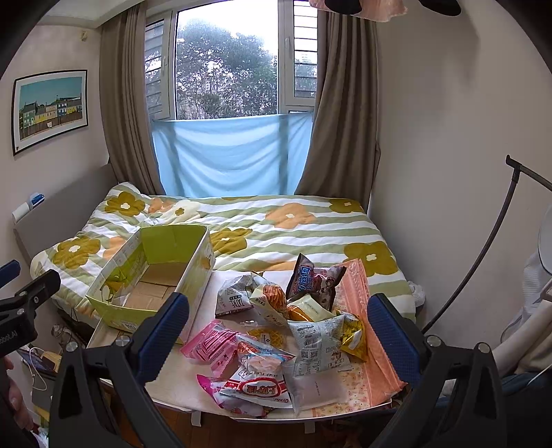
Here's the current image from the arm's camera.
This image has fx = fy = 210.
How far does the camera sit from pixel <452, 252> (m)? Approximately 0.615 meters.
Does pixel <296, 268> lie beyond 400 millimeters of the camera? Yes
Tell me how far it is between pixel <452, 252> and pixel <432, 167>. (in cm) 38.9 centimeters or so.
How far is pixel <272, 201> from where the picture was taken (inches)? That's 53.7 inches.
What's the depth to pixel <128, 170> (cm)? Roughly 135.4 centimeters.
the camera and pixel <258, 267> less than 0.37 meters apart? No
